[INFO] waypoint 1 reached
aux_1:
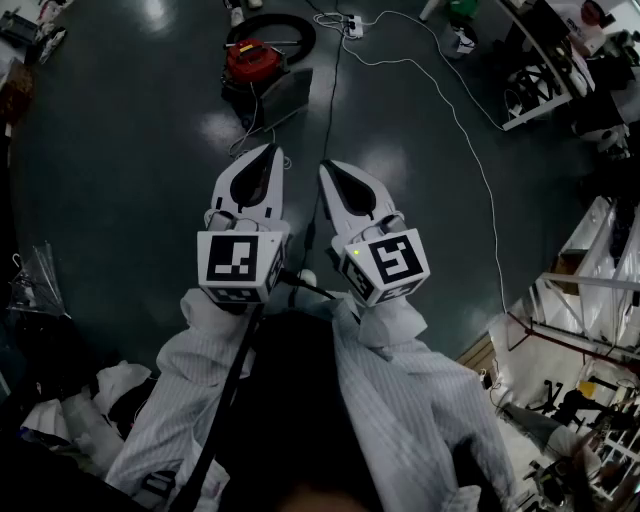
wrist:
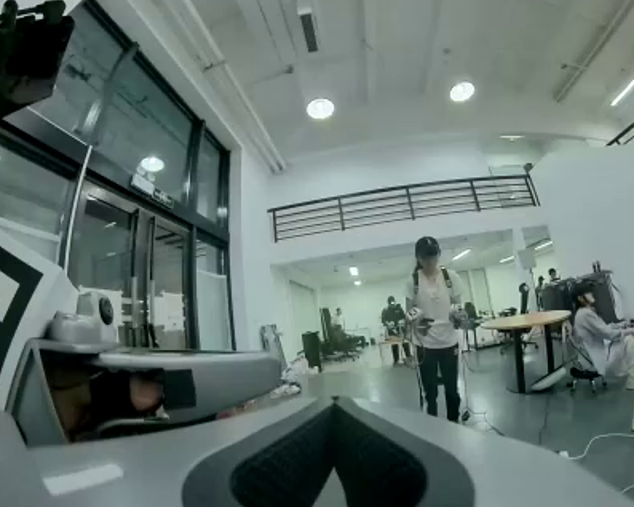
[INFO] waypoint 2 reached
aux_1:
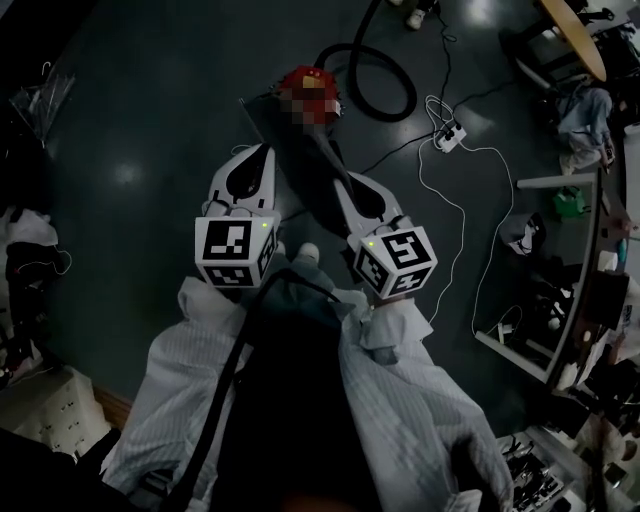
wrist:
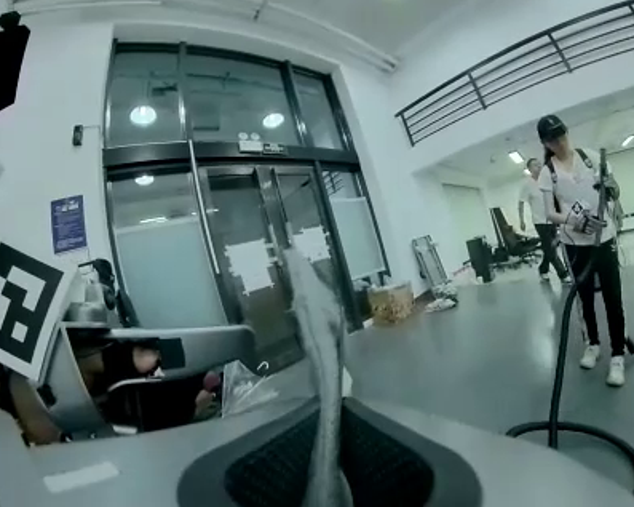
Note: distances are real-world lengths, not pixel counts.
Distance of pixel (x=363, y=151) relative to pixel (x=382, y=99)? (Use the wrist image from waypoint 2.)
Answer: 1.54 m
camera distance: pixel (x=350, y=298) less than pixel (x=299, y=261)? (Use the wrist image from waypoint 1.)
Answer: nope
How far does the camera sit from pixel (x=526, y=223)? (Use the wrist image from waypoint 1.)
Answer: 4.17 m
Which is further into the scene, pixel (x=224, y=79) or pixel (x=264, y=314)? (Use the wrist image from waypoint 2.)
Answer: pixel (x=224, y=79)
